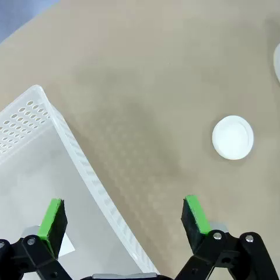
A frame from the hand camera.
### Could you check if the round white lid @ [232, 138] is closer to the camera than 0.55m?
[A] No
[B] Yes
[B] Yes

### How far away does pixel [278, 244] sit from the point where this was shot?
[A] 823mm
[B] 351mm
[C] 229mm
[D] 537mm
[C] 229mm

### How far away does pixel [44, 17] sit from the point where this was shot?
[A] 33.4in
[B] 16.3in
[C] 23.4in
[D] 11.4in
[D] 11.4in

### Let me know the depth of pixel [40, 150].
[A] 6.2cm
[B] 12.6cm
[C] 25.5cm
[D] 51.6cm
[C] 25.5cm

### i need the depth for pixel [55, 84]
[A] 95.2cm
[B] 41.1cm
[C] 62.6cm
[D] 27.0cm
[D] 27.0cm

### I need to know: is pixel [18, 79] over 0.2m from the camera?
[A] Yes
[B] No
[A] Yes

